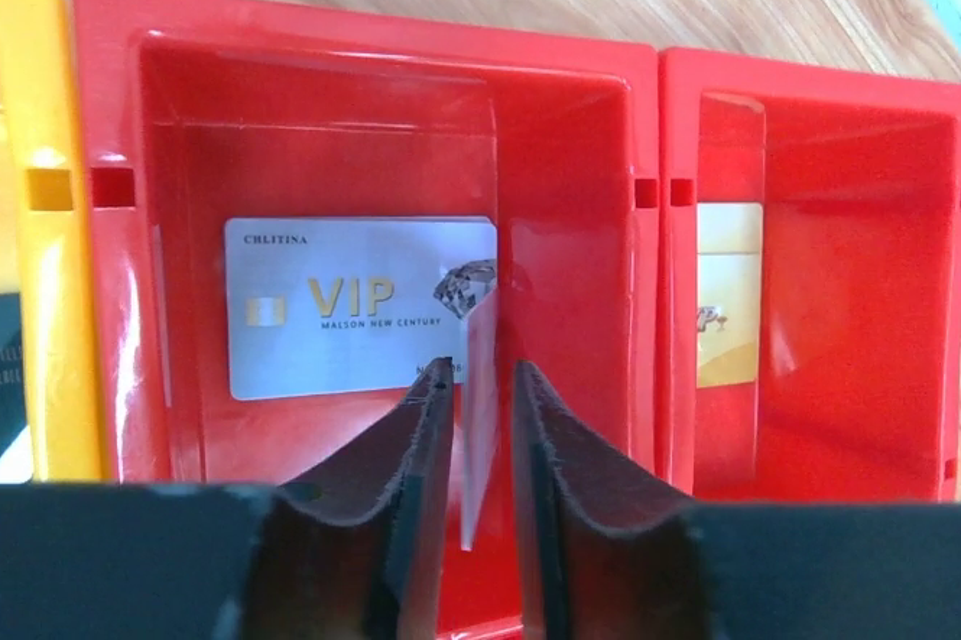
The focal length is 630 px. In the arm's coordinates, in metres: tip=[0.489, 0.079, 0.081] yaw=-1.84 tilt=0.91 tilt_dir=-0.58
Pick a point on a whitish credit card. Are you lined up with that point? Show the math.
Whitish credit card: pixel (341, 322)
Going straight down, the gripper lands at: (414, 346)
Offset right in the image ≈ -0.023 m
Offset up in the image ≈ 0.008 m
Image right, in the arm's axes = (cos(yaw), sin(yaw)) = (cos(-1.84), sin(-1.84)) = (-0.266, -0.964)
Image up, in the arm's axes = (-sin(yaw), cos(yaw)) = (0.964, -0.266)
Move = offset right × image right + offset up × image up = -0.023 × (-0.266, -0.964) + 0.008 × (0.964, -0.266) = (0.014, 0.020) m
Goal = tip + move = (0.489, 0.079) + (0.014, 0.020) = (0.503, 0.099) m
Distance to move = √(0.014² + 0.020²) = 0.024 m
Lined up (within 0.02 m)? 0.024 ≥ 0.02, so no
